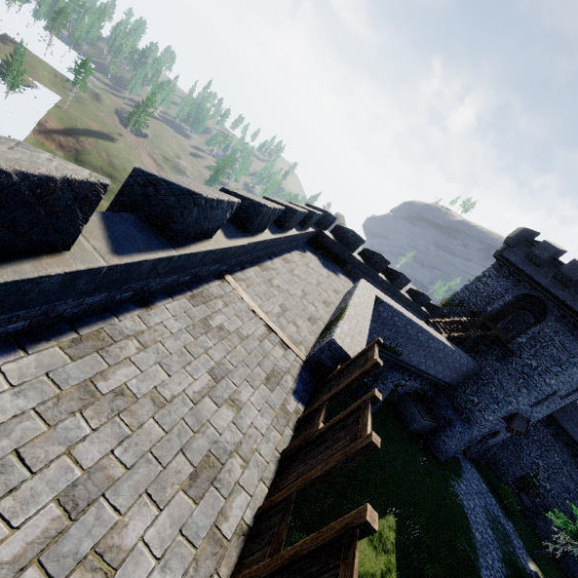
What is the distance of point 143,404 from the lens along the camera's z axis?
13.3ft

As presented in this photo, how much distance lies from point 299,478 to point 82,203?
13.2 feet

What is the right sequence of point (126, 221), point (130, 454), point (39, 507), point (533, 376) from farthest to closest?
1. point (533, 376)
2. point (126, 221)
3. point (130, 454)
4. point (39, 507)

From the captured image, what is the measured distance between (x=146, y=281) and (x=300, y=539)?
1231cm

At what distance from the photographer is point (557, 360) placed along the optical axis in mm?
22051

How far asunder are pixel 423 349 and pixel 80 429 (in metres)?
19.8

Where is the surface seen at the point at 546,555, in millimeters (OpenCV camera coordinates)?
(21468, 22180, 26213)

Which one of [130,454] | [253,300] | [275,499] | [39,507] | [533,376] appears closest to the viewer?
[39,507]

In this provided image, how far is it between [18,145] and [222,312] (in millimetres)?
4314

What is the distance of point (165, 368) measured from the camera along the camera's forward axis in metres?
4.66

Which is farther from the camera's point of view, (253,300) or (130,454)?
(253,300)

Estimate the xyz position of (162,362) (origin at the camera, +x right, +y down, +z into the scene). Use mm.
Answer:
(-1893, 1086, 4697)

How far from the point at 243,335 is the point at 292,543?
10.3 meters

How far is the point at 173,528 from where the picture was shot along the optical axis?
3335mm

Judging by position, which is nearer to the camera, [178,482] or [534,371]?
[178,482]

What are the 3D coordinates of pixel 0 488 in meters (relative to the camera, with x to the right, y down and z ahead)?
(-2.40, 1.66, 2.65)

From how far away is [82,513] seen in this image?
9.62ft

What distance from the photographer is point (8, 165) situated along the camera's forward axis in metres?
2.30

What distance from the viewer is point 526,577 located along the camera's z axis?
2067cm

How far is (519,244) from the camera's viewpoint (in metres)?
26.1

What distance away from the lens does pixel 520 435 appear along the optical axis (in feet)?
88.6

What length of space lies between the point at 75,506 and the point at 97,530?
0.30m

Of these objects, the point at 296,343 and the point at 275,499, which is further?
the point at 296,343
